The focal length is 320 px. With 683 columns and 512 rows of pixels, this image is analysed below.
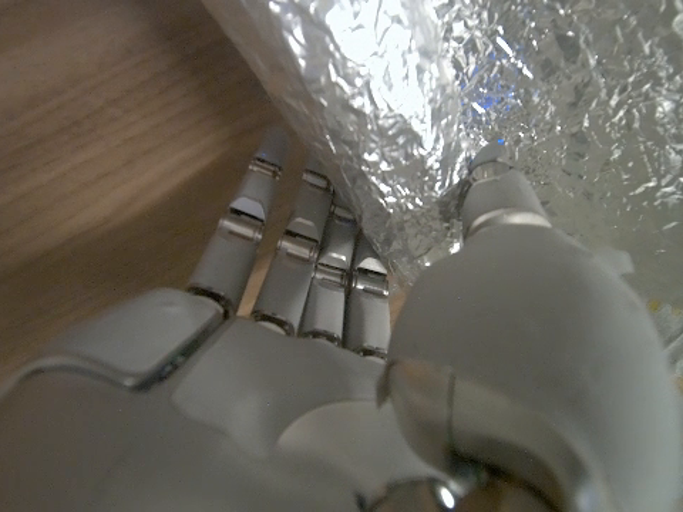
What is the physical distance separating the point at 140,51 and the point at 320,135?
105mm

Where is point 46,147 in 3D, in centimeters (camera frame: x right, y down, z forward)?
(-13.0, -4.4, 14.3)

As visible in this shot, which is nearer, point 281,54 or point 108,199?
point 281,54

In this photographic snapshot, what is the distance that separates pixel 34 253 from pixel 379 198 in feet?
0.592

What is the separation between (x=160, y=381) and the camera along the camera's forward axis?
0.190 ft

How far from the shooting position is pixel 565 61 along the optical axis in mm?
106

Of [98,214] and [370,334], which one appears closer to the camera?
[370,334]

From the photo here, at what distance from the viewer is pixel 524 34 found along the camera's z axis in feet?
0.338

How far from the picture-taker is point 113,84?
0.465 feet

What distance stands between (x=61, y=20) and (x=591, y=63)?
192 millimetres

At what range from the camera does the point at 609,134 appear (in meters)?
0.116

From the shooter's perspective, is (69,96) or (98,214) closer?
(69,96)

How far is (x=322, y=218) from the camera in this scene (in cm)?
12.7

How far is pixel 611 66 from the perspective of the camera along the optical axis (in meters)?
0.107

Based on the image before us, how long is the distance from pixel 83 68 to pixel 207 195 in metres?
0.071

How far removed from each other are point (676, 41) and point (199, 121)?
192 millimetres

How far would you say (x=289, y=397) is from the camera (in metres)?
0.060

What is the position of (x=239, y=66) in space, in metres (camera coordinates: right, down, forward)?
(-0.050, -0.087, 0.160)

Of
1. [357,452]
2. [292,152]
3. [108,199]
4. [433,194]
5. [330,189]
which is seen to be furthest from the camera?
[292,152]

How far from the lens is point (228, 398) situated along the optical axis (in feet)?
0.189

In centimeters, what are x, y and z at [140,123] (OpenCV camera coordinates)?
(-9.6, -5.8, 15.4)

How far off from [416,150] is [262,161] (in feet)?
0.221

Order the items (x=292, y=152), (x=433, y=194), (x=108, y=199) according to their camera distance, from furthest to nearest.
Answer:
1. (x=292, y=152)
2. (x=108, y=199)
3. (x=433, y=194)
